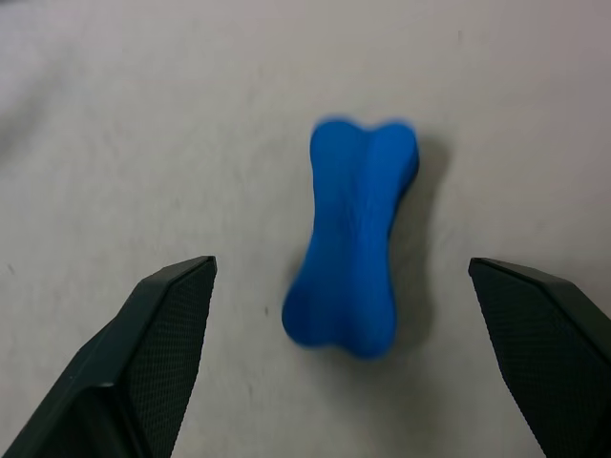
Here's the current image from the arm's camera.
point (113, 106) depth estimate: 17.8 cm
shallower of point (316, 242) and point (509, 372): Point (509, 372)
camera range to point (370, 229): 11.4 cm
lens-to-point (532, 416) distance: 7.4 cm
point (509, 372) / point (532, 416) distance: 1.0 cm
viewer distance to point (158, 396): 6.6 cm
